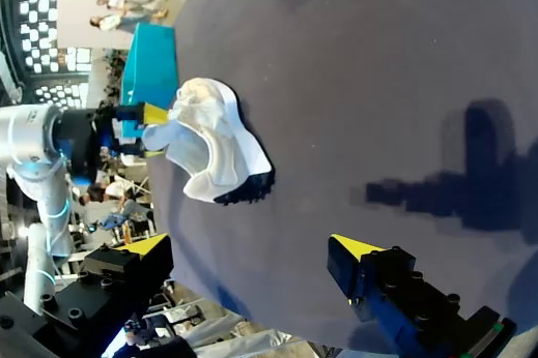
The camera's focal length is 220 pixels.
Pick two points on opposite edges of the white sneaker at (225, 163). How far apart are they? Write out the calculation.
Physical span ≈ 20.9 cm
Edges: (175, 103), (255, 198)
Apparent span = √((255 − 175)² + (198 − 103)²) = 124 px
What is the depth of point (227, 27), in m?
0.40
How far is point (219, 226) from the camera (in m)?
0.46
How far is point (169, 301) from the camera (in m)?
3.87
